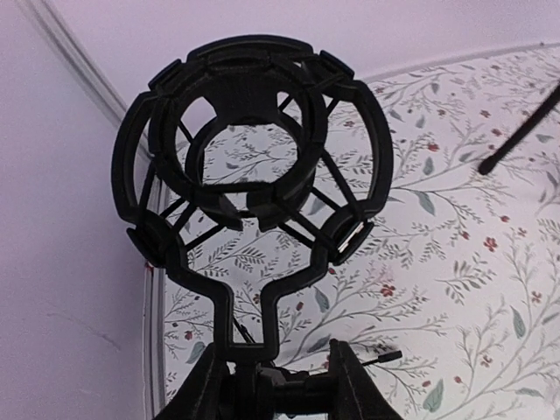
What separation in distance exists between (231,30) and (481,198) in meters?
0.409

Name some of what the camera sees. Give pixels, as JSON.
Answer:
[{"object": "ring", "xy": [249, 166]}]

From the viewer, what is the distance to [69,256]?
0.986 feet

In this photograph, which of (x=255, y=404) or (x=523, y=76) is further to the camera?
(x=523, y=76)

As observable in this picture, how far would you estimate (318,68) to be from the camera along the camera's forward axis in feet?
0.323

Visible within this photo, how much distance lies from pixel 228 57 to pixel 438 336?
0.284 meters

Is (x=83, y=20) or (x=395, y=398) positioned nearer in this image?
(x=395, y=398)

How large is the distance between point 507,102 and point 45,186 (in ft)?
2.165

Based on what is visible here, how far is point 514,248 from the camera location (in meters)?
0.251

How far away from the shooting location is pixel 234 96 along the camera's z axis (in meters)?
0.107

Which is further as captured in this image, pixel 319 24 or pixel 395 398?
pixel 319 24

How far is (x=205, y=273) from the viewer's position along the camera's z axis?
35.7cm

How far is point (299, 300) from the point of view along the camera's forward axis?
0.995ft

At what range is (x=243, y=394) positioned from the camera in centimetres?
7.6

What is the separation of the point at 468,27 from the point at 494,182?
12.73 inches

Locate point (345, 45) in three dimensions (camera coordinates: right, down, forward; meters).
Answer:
(0.110, -0.261, 0.428)

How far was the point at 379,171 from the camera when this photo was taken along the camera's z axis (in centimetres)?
9.2

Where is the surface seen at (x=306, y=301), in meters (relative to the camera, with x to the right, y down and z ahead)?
(0.031, 0.100, 0.300)
